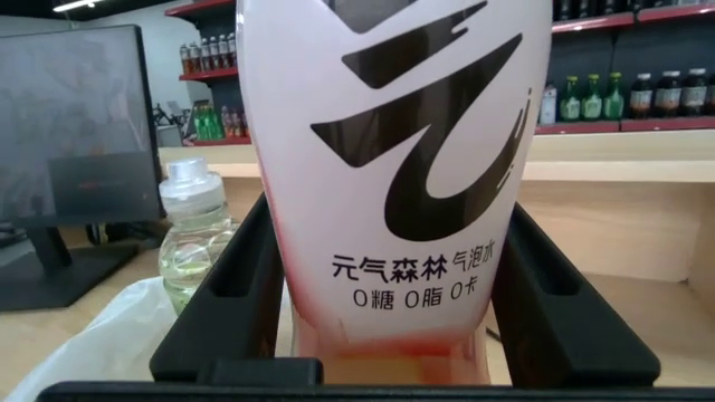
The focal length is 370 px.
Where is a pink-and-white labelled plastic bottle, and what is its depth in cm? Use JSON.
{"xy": [390, 168], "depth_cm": 6.4}
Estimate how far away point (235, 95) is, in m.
2.274
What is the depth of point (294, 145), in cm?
6.5
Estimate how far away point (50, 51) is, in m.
0.534
